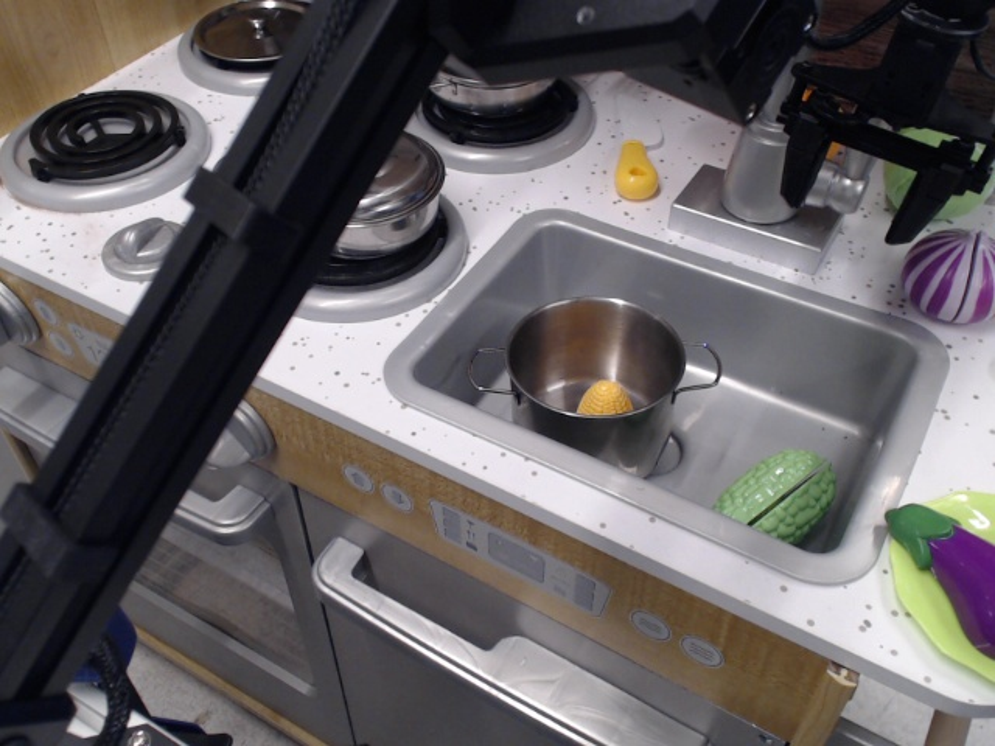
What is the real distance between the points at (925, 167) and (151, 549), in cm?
39.3
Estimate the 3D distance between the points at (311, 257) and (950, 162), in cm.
35.9
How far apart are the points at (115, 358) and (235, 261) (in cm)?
3.4
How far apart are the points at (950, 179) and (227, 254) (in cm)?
37.6
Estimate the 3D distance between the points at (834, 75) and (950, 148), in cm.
6.4
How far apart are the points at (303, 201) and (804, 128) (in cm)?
34.4
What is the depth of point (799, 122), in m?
0.458
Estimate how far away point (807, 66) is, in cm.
45.6
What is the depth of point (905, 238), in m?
0.471
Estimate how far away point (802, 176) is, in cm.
47.4
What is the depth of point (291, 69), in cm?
18.3
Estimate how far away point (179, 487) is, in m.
0.195
